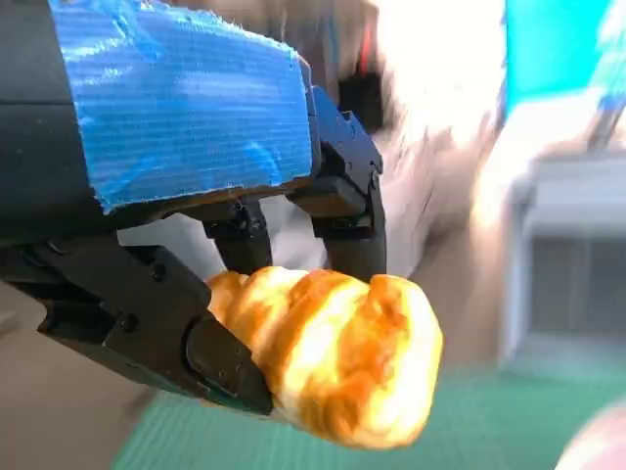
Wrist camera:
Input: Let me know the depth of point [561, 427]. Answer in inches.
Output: 9.5
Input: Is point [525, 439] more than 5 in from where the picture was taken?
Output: Yes.
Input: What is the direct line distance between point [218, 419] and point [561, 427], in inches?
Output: 9.3
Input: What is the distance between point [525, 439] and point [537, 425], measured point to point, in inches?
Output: 0.6
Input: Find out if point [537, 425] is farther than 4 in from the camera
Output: Yes.
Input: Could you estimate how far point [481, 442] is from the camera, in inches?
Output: 9.5
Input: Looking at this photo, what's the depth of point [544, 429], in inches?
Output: 9.5
